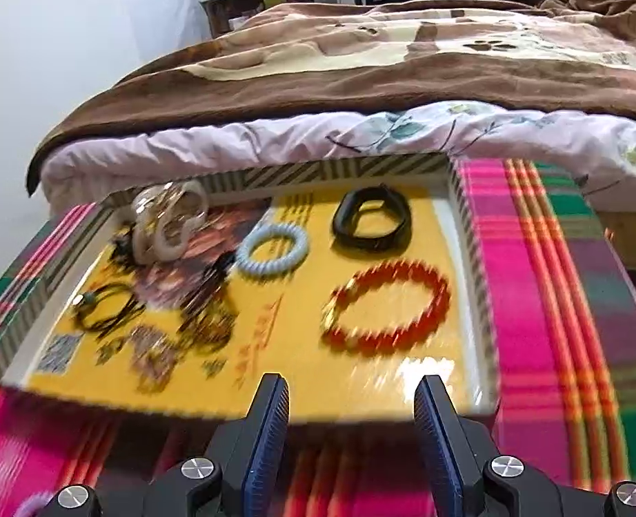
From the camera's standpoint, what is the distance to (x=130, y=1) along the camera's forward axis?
65.87 inches

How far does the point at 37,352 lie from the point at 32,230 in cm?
138.6

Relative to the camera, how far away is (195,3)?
2170 mm

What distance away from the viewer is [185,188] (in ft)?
1.07

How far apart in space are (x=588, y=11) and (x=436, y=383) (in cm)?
196.6

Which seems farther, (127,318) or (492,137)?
(492,137)

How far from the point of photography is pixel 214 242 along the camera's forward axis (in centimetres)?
33.3

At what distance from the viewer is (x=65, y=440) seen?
0.21 meters

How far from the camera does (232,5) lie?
234.7 centimetres

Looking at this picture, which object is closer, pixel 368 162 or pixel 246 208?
pixel 368 162

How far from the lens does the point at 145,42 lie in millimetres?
1833

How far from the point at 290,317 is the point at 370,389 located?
0.07 m

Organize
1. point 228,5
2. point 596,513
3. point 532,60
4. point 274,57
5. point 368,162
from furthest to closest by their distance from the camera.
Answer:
point 228,5
point 274,57
point 532,60
point 368,162
point 596,513

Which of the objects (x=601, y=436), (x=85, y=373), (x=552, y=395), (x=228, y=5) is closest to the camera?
(x=601, y=436)

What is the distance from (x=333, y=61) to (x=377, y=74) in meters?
0.19

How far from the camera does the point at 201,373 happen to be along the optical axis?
23.3 cm

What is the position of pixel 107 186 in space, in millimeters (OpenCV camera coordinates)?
(-417, -145, 759)

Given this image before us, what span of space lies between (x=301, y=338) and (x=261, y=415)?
0.14m

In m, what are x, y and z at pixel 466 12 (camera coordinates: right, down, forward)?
(0.581, -1.011, 1.439)

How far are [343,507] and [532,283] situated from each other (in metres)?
0.17

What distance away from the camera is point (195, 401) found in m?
0.22

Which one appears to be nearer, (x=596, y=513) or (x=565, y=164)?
(x=596, y=513)

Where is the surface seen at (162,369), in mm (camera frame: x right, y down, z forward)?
(-95, 66, 240)
